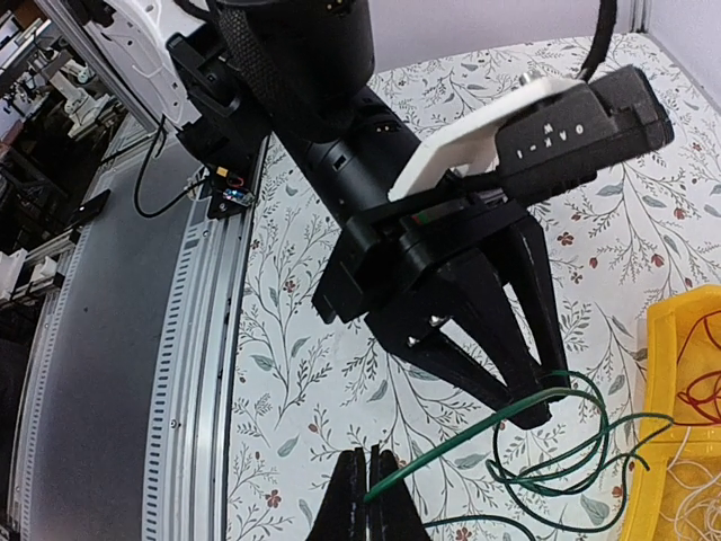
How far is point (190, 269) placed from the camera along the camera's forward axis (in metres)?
0.514

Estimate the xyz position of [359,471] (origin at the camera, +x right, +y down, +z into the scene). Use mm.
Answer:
(-1, 48, 82)

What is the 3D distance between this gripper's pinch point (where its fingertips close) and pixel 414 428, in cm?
25.2

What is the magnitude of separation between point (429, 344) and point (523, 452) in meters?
0.204

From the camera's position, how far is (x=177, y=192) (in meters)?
0.625

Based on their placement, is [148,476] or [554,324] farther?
[148,476]

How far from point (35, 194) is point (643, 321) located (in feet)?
13.135

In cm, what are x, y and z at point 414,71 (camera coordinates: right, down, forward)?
(8.6, -32.8, 58.1)

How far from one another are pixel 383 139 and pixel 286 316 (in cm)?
30.1

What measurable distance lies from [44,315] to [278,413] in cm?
65.1

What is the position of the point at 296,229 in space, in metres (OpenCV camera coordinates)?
(-0.083, -0.049, 0.484)

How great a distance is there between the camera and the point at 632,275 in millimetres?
318

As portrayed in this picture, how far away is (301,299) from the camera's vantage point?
43.0 centimetres

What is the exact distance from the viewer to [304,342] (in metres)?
0.402

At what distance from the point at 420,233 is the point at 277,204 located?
420mm

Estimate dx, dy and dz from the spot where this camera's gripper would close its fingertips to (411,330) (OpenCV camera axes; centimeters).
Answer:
(1.9, -2.6, 6.6)

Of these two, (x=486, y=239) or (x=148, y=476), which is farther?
(x=148, y=476)

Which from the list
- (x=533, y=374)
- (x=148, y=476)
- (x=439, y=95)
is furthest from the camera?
(x=439, y=95)

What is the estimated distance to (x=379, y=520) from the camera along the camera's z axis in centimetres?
6.3

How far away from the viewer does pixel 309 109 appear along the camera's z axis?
14.6cm

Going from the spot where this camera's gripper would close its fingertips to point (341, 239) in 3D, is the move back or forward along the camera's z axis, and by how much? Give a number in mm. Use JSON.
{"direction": "forward", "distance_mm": 40}

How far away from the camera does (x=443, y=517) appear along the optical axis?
10.89 inches

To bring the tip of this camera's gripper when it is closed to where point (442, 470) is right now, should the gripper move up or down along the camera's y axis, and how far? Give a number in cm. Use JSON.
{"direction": "down", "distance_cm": 12.4}

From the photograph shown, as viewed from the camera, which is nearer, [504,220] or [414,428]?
[504,220]

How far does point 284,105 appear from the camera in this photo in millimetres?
146

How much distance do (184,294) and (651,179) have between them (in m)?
0.620

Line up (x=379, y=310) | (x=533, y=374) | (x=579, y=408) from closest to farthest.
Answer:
(x=533, y=374)
(x=379, y=310)
(x=579, y=408)
